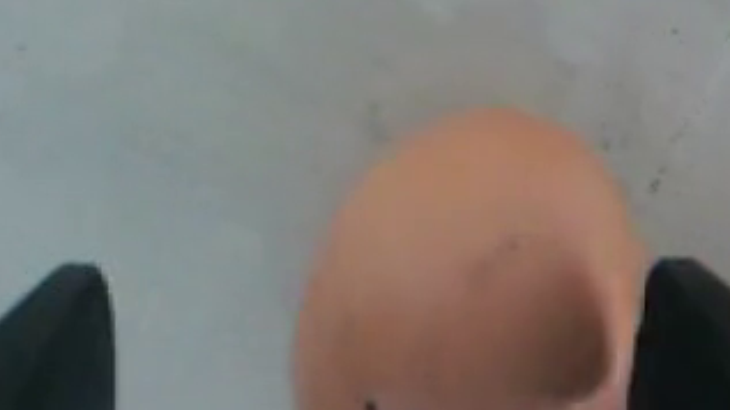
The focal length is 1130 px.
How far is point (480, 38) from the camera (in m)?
0.159
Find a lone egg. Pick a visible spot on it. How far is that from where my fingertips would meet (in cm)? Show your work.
Where the fingertips would meet: pixel (386, 340), depth: about 12.0 cm
Lone egg: pixel (454, 330), depth: about 11.5 cm
Ahead = object depth - fingertip depth = 11.5 - 12.0 = -0.5 cm
Right of the fingertips: about 0.7 cm
Down from the fingertips: about -0.2 cm
Straight-line distance = sqrt(ahead^2 + right^2 + down^2) = sqrt((-0.5)^2 + 0.7^2 + (-0.2)^2) = 0.9 cm
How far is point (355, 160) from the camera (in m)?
0.161
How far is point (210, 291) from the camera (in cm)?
16.2
